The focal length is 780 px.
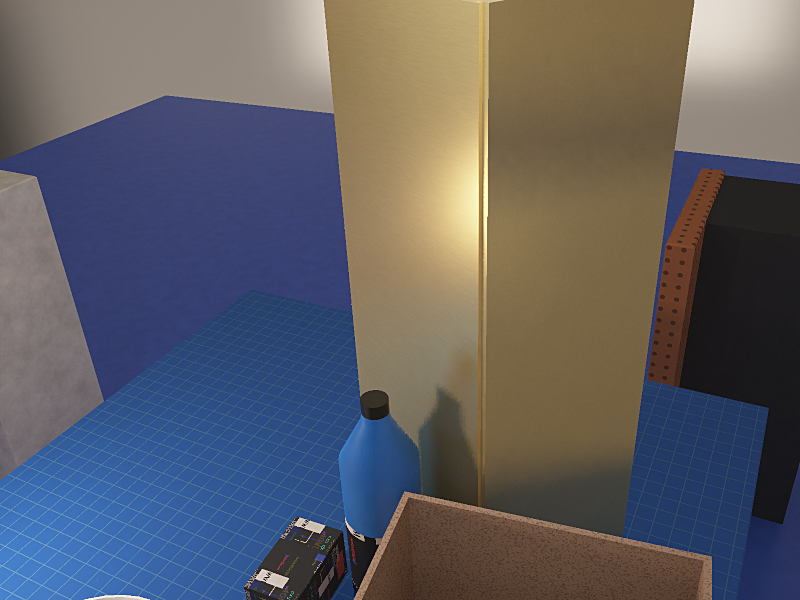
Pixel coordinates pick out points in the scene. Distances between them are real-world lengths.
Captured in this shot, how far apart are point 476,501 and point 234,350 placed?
2.487 ft

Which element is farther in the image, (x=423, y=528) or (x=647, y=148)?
(x=423, y=528)

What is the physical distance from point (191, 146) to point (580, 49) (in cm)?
503.0

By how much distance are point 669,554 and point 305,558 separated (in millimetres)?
423

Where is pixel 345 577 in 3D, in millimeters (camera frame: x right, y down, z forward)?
(-70, 354, 994)

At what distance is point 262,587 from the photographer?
0.895m

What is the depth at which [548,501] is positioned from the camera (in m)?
0.890

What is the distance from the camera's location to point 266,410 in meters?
1.300

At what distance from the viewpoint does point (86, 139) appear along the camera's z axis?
558.9 centimetres

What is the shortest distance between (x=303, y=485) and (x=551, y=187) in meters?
0.650

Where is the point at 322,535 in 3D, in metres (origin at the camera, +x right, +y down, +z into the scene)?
(-0.095, 0.290, 0.959)

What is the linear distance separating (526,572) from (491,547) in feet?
0.146

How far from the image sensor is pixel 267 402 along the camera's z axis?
4.327ft

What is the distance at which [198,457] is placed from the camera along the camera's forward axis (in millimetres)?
1207

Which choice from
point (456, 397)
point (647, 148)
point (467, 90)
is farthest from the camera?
point (456, 397)

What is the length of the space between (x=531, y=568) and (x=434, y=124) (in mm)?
455

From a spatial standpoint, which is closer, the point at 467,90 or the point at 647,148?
the point at 467,90

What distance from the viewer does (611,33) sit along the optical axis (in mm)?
651

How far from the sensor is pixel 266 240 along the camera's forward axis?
13.073ft

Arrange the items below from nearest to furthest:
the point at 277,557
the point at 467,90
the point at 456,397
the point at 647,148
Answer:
the point at 467,90 → the point at 647,148 → the point at 456,397 → the point at 277,557

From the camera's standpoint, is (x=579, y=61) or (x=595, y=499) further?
(x=595, y=499)

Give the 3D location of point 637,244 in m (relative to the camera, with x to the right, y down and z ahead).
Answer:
(0.241, -0.056, 0.792)

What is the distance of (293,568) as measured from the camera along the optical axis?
0.917m
